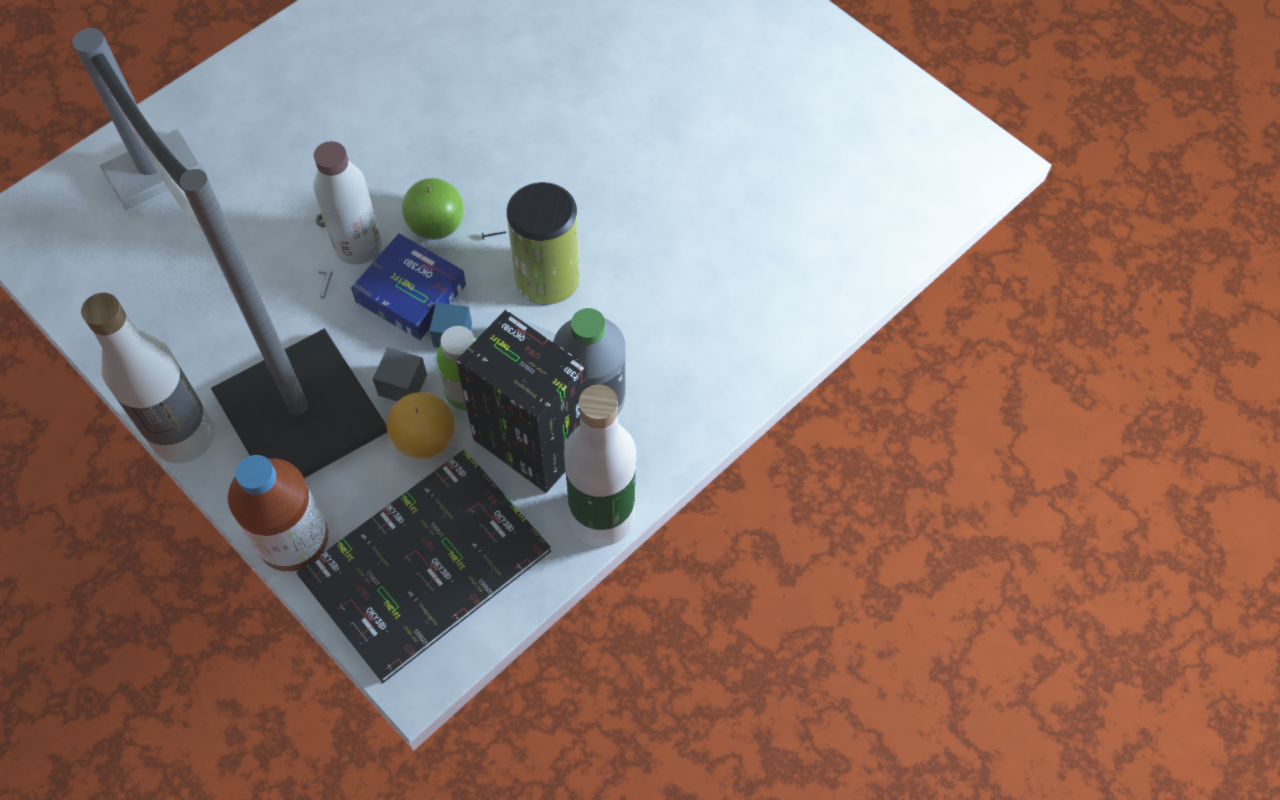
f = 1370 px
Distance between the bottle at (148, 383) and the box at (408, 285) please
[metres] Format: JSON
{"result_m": 0.3}
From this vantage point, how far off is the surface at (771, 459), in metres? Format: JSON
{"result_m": 2.1}
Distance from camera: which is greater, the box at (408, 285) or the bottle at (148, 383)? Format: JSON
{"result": "box"}
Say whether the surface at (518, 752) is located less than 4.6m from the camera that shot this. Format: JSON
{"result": true}
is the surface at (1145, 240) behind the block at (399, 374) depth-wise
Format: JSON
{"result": true}
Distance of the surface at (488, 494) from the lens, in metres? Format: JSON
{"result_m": 1.3}
